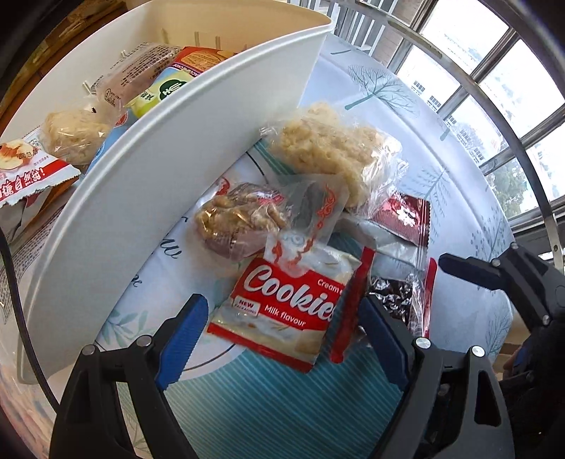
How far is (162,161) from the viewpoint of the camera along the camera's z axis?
0.077m

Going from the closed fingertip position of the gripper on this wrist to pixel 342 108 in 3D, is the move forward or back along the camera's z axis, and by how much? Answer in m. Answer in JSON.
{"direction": "forward", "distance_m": 0.041}

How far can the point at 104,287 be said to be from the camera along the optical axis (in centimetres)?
9.1

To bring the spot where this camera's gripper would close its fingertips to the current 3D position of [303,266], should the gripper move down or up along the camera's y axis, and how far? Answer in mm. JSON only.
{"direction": "up", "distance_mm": 20}

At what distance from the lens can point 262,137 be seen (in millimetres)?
151

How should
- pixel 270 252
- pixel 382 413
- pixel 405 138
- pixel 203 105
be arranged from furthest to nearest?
pixel 405 138 > pixel 382 413 > pixel 270 252 > pixel 203 105

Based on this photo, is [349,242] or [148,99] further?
[349,242]

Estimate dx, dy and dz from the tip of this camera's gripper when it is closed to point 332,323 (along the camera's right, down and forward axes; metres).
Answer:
(0.034, 0.020, 0.002)

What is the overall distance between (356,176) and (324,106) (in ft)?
0.238

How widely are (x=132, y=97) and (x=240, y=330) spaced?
207 millimetres

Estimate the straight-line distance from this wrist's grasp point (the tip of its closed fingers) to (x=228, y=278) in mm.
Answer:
35

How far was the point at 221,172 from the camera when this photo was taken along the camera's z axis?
0.137 metres

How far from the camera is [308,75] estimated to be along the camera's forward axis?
0.118 metres

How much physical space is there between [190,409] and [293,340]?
94 mm

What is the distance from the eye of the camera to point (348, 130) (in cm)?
12.0

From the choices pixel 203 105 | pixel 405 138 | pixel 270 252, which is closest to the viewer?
pixel 203 105

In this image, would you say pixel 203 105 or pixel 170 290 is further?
pixel 170 290

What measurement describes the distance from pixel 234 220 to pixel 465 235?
0.217 metres

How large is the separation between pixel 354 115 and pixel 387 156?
0.083m

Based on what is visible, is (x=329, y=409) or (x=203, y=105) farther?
(x=329, y=409)

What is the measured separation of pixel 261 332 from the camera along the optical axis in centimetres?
11.7

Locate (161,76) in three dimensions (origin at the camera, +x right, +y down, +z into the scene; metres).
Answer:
(-0.085, -0.117, 0.104)

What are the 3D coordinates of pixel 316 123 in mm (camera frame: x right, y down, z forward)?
(23, -73, 122)

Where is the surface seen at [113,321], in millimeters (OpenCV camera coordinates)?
(-122, 60, 116)

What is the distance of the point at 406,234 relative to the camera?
12.3cm

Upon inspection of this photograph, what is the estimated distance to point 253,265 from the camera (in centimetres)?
12.2

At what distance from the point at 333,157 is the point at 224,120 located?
60 millimetres
